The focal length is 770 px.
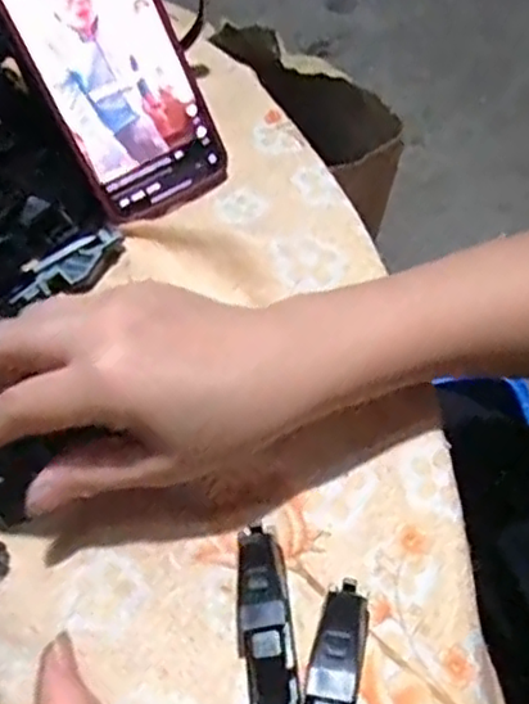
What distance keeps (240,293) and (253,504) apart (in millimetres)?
118

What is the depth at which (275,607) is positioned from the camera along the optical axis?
11.39 inches

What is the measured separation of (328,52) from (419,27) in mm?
198

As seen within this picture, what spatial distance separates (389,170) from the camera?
762mm

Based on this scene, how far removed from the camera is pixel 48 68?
0.389 meters

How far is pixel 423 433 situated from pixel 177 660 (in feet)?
0.469

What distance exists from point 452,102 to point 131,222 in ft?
4.024

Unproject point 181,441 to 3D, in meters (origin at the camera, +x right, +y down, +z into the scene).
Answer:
(-0.030, 0.033, 0.282)

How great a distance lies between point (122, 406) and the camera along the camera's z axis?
0.273 m

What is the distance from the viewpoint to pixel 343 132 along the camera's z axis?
0.764 metres

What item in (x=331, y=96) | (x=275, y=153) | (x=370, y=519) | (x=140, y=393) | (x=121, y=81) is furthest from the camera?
(x=331, y=96)

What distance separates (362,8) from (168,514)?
4.726ft

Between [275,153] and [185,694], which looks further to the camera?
[275,153]

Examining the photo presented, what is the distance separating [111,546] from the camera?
33.0cm

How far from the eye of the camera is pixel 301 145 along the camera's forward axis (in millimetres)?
447

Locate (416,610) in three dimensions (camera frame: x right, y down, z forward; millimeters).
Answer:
(61, 104, 302)

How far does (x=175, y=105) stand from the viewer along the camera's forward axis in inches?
16.41

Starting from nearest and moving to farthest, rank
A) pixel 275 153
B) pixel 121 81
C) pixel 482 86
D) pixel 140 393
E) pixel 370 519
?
pixel 140 393 < pixel 370 519 < pixel 121 81 < pixel 275 153 < pixel 482 86

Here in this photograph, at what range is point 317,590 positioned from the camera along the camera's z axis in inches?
12.21

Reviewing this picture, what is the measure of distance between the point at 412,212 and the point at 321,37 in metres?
0.463

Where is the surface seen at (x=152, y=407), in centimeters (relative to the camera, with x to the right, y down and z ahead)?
(-4.0, 2.0, 27.5)

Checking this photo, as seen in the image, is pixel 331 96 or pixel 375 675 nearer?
pixel 375 675

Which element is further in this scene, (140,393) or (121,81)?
(121,81)
